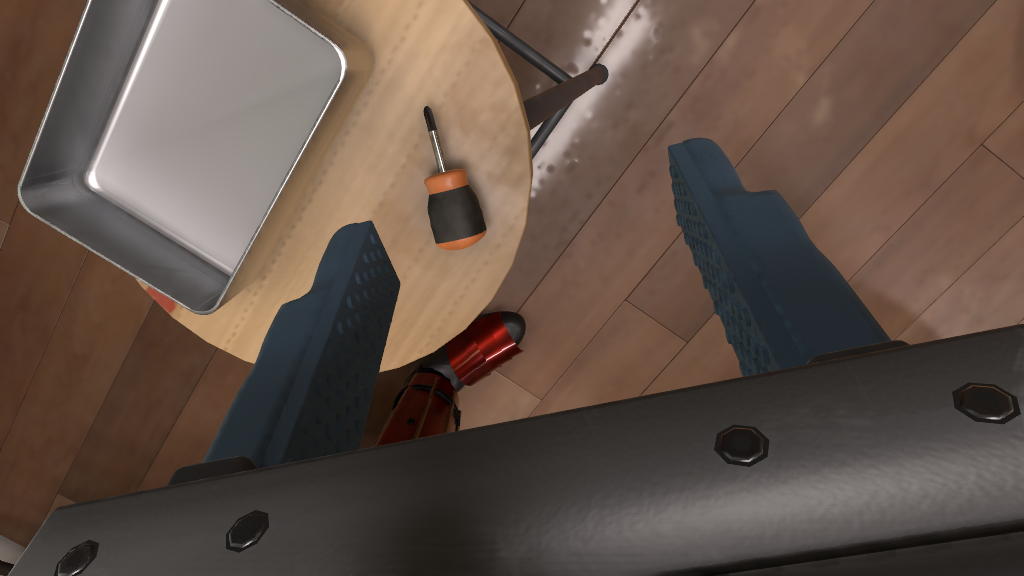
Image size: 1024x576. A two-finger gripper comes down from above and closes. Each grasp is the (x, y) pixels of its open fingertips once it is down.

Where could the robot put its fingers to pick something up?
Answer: [[411, 186], [482, 164]]

